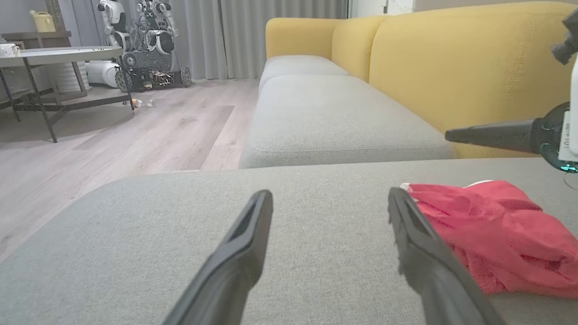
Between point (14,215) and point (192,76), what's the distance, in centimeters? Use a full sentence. As the crow flies, point (14,215) to point (192,76) is 286.2cm.
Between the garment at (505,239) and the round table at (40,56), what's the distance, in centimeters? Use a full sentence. As the crow flies, the garment at (505,239) to the round table at (40,56) is 215.8cm.
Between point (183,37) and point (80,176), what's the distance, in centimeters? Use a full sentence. As the crow flies, point (183,37) to point (80,176) is 266.3cm.
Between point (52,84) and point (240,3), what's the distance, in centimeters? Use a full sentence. As the crow flies, point (52,84) to point (240,3) is 200.1cm.
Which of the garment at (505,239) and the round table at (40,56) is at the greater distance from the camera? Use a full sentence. Between the garment at (505,239) and the round table at (40,56), the one lying at greater depth is the round table.
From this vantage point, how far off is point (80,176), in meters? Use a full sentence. Point (80,176) sits 1.429m from the camera.
